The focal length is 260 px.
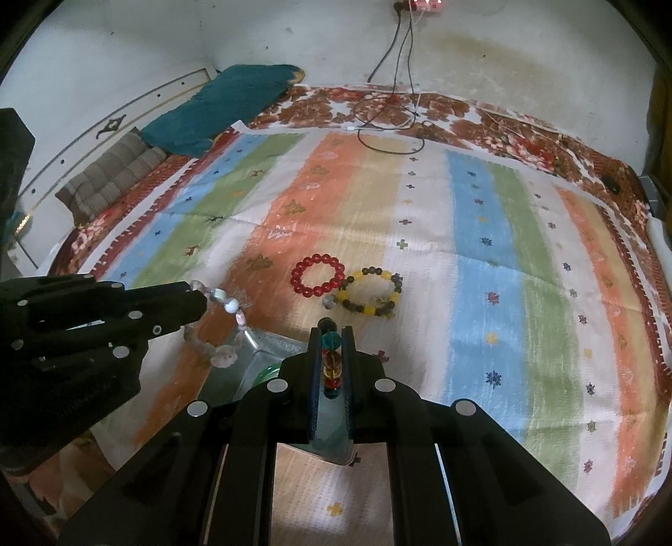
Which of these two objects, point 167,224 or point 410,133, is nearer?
point 167,224

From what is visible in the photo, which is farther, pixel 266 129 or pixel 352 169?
pixel 266 129

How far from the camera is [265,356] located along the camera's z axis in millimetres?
263

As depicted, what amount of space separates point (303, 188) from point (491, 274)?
365mm

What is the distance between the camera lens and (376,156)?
54.3 centimetres

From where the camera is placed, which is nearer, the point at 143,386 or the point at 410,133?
the point at 143,386

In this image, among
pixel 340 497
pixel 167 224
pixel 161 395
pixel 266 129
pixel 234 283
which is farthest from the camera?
pixel 266 129

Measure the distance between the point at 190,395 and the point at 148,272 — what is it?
249mm

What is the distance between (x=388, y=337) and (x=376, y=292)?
0.064 m

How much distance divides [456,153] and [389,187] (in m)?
0.279

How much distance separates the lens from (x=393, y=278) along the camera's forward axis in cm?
33.8

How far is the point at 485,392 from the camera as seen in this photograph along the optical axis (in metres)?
0.231

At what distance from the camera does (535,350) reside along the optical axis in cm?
25.3

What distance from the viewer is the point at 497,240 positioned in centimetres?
37.3

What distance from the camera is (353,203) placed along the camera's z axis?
440 mm

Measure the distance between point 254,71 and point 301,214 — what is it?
33.21 inches

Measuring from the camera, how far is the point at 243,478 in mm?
43

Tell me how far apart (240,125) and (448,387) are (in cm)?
87.4

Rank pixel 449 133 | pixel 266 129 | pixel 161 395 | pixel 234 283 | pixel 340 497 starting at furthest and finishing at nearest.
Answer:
pixel 266 129 → pixel 449 133 → pixel 234 283 → pixel 161 395 → pixel 340 497

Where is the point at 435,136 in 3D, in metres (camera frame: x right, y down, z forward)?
(0.290, -0.400, 0.629)

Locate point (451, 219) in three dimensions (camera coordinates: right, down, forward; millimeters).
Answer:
(199, -94, 404)

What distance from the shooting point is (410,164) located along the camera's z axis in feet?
1.710

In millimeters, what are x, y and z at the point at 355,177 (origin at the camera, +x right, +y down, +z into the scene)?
(40, -197, 493)
